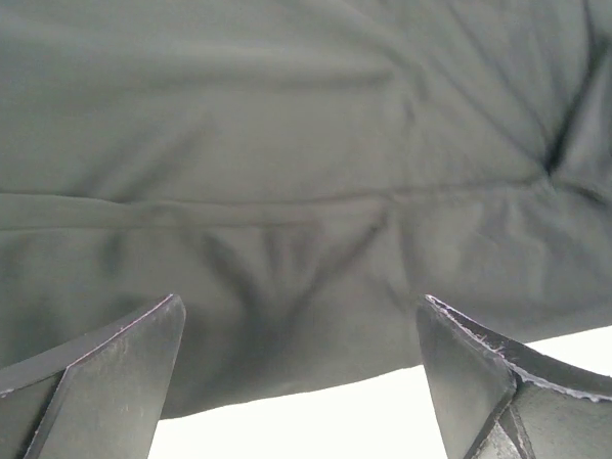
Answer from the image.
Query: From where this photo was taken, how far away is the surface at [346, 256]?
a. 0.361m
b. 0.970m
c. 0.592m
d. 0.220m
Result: d
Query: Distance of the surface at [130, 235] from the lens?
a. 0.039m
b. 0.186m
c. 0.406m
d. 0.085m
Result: b
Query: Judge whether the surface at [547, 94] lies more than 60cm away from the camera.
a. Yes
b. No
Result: b
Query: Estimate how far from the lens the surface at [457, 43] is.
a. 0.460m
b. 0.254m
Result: b
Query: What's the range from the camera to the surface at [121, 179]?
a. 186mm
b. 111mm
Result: a
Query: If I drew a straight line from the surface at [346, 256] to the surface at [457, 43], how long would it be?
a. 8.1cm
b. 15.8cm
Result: b
